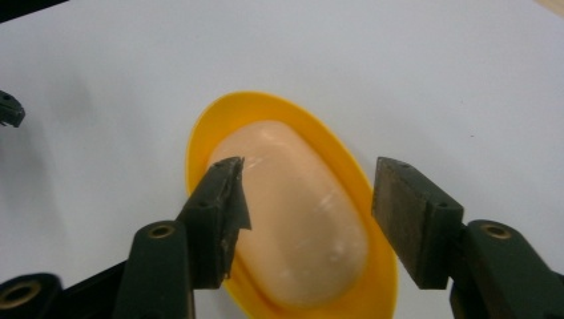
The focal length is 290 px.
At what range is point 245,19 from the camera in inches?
10.00

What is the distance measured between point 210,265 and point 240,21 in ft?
0.77

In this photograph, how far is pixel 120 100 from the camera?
0.22 meters

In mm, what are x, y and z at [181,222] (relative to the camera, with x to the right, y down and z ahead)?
(-24, 15, 69)

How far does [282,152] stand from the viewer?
0.564ft

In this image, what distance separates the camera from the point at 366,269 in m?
0.15

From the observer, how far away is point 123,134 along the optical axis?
0.679 feet

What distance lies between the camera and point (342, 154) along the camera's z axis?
0.17m

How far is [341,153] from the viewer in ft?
0.57

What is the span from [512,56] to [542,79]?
0.03 metres

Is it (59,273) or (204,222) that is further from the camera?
(59,273)

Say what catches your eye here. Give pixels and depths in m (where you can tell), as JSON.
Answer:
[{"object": "smooth peach soap bar", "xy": [299, 213], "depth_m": 0.162}, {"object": "shallow oval yellow plastic dish", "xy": [370, 222]}]

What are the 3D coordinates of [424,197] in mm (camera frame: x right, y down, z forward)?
(37, 10, 74)

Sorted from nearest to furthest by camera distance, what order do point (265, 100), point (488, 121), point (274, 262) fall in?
point (274, 262)
point (265, 100)
point (488, 121)

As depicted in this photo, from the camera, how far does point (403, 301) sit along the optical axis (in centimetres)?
15.8

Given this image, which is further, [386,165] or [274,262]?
[274,262]

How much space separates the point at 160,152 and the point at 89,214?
0.06 m

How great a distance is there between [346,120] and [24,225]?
0.22 m
